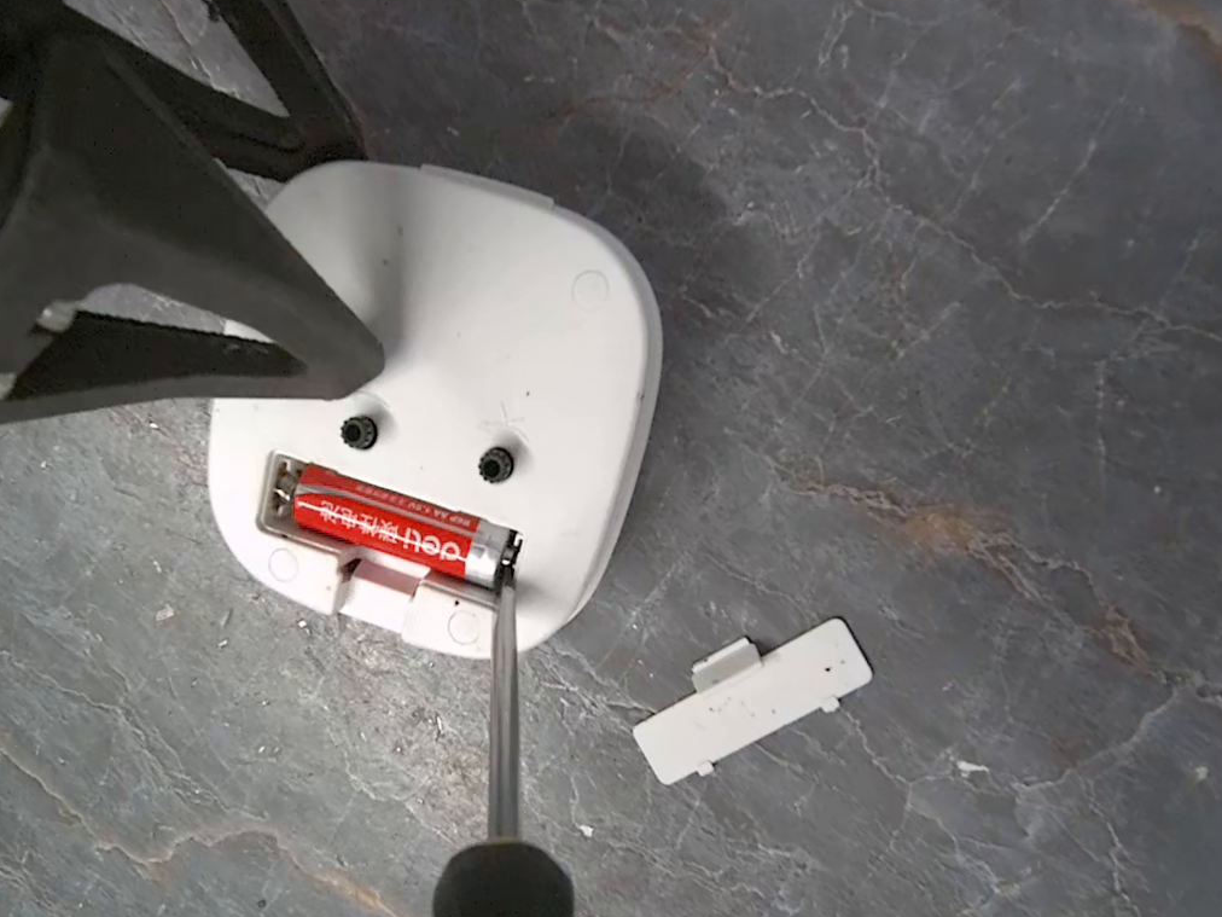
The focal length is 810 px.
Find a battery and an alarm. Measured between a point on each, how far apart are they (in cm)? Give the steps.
Battery: pixel (395, 522), depth ≈ 17.5 cm
Alarm: pixel (492, 329), depth ≈ 16.0 cm
Gap across the image ≈ 4.1 cm
Depth gap = 17.5 - 16.0 = 1.5 cm
Distance = sqrt(gap across the image^2 + depth gap^2) = sqrt(4.1^2 + 1.5^2) = 4.4 cm
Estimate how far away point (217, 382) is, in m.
0.153
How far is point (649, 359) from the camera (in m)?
0.159
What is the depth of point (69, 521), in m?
0.231
